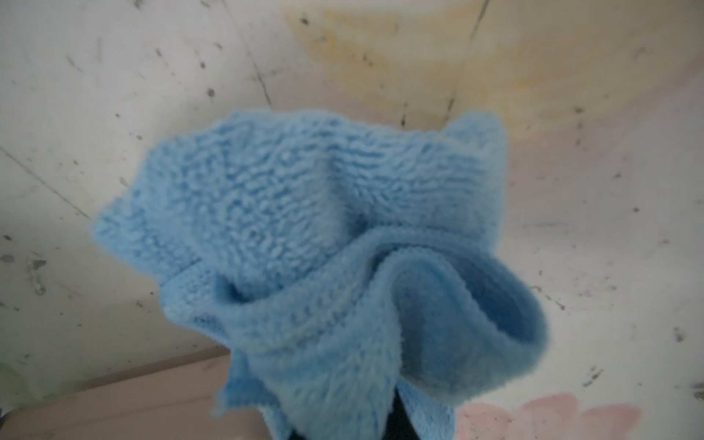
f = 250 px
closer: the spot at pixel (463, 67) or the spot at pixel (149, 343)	spot at pixel (463, 67)
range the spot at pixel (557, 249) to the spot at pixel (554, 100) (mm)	52
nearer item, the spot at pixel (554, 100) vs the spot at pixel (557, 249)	spot at pixel (554, 100)
